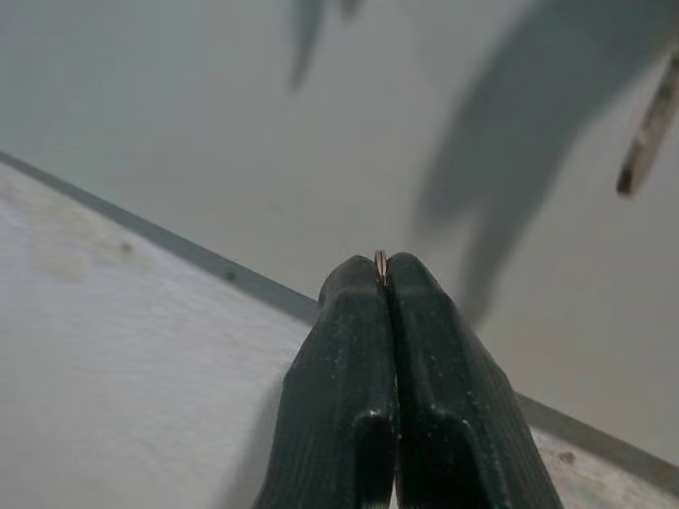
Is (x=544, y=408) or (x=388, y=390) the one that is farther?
(x=544, y=408)

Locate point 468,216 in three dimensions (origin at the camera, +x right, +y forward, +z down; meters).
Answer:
(0.028, 0.093, -0.007)

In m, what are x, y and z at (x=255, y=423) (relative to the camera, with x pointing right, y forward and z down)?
(-0.030, 0.152, 0.062)

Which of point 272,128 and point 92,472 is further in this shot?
point 92,472

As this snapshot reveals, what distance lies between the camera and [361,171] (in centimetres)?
10.3

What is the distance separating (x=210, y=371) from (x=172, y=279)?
0.036 m

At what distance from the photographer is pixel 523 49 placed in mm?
80

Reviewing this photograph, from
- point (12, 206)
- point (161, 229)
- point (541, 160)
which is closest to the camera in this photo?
point (541, 160)

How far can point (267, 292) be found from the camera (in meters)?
0.131

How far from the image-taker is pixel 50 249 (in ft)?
0.581

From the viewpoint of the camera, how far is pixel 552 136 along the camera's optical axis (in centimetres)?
8.2

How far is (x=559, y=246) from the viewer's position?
8.7 cm

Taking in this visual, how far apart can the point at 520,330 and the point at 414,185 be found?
0.040 metres

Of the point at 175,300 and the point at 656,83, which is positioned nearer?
the point at 656,83

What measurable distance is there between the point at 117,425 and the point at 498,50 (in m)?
0.211

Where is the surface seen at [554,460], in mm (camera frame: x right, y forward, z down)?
(55, 109, 54)

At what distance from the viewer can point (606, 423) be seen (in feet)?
0.319

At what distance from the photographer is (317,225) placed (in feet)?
0.368

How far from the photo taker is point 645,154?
0.072 metres

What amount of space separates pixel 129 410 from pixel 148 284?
0.069 metres

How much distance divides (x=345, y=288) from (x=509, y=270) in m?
0.036

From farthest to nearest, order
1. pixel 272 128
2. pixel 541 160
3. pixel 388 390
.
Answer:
pixel 272 128, pixel 541 160, pixel 388 390

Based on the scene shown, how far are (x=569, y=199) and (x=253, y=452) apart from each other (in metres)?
0.136
